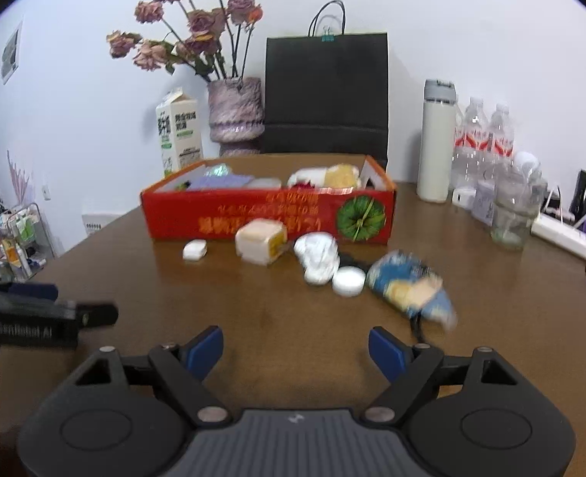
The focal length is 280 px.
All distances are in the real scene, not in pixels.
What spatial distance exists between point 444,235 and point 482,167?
286 millimetres

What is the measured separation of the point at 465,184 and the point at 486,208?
169 mm

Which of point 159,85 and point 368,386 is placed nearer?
point 368,386

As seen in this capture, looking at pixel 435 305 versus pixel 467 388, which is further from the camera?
pixel 435 305

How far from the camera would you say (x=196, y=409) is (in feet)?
0.178

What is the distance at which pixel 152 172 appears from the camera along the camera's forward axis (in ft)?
2.738

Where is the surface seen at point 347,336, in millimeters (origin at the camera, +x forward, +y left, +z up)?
(204, -41, -73)

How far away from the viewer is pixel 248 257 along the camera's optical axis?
1.011 feet

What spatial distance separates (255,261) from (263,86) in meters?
0.484

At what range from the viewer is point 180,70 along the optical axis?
66.0 centimetres

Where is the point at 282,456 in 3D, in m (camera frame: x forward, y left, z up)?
(0.041, 0.002, -0.039)

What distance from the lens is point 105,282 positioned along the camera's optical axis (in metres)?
0.279

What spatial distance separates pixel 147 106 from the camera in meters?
0.737

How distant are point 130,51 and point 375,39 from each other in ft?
2.476

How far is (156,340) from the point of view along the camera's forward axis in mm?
201

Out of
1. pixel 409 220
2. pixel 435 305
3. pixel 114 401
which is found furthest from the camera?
pixel 409 220

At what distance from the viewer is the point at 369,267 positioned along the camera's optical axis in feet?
0.918

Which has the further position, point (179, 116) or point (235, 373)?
point (179, 116)

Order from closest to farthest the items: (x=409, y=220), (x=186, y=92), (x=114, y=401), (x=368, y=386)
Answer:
(x=114, y=401) < (x=368, y=386) < (x=409, y=220) < (x=186, y=92)

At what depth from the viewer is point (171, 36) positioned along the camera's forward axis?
0.607m

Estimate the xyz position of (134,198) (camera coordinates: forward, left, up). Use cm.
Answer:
(90.9, 56.7, 15.2)

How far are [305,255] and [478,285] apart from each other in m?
0.187

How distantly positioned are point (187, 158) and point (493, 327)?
0.598 metres
